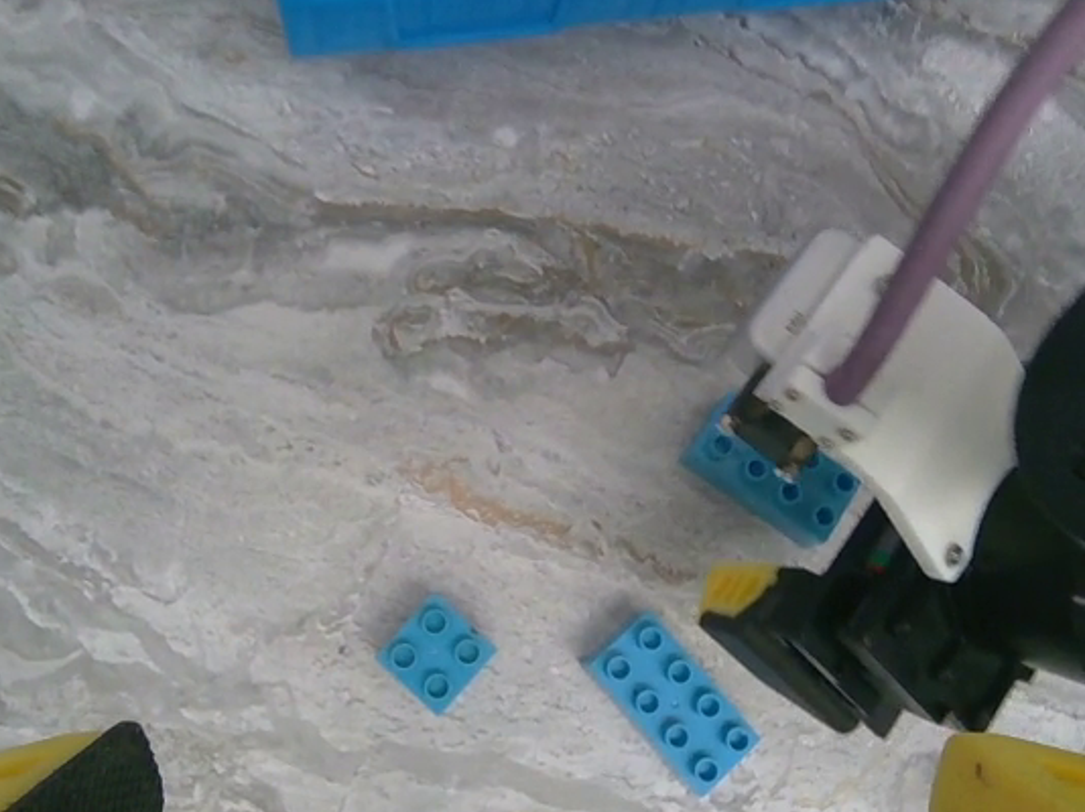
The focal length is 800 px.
Q1. Which direction, right or left, gets the long brick at (671, 703) over to the square brick at (437, 654)?
A1. left

Q2. is the long brick at (671, 703) less than 0.073 metres across
(Y/N)
A2. Y.

Q3. Based on the image, is the square brick at (437, 654) less than 0.07 metres across? (Y/N)
A3. Y.

